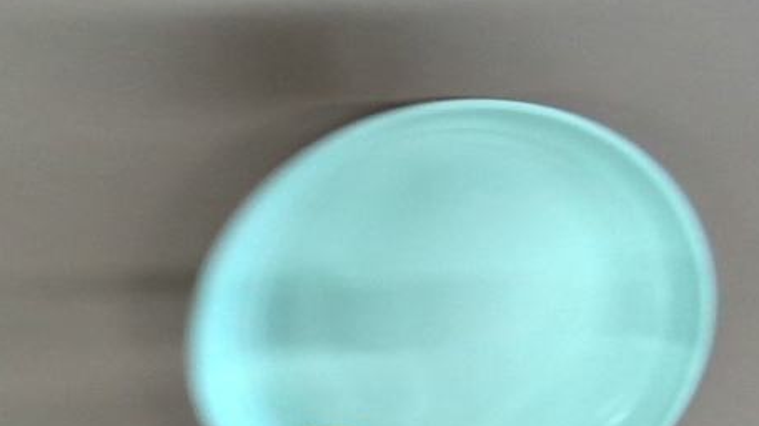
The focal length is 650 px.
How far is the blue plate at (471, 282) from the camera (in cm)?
25.4
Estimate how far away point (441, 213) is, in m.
0.240
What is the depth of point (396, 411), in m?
0.274
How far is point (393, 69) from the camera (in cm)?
22.5
